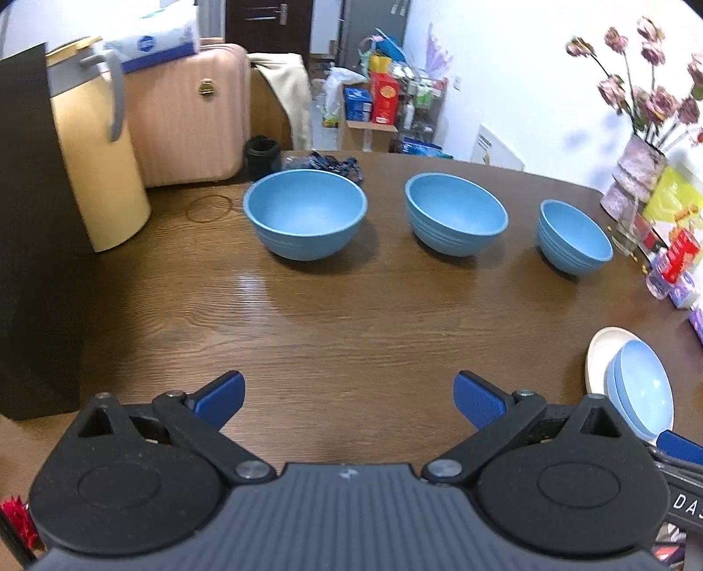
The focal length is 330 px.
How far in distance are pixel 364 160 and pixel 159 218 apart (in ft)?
1.299

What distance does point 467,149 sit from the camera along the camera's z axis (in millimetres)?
1601

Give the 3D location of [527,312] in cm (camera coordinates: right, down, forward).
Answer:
(24.0, 2.6, 39.6)

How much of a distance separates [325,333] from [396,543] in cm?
30.8

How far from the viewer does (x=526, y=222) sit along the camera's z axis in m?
0.547

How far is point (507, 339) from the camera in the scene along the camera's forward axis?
0.364 meters

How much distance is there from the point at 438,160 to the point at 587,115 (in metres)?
0.678

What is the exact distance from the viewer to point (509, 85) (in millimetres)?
1137

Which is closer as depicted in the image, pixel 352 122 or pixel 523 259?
pixel 523 259

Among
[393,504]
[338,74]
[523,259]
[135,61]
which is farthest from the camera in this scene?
[338,74]

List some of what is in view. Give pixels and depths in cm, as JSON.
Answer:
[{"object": "brown wooden table", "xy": [352, 325], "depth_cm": 35.6}]

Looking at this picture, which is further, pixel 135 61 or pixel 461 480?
pixel 135 61

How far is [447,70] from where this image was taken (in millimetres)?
1646

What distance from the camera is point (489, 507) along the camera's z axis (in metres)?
0.047

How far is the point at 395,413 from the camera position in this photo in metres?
0.295

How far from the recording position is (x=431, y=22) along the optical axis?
67.43 inches

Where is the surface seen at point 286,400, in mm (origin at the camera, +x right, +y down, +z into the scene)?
(-60, 101, 293)

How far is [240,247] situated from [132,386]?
22.8 centimetres
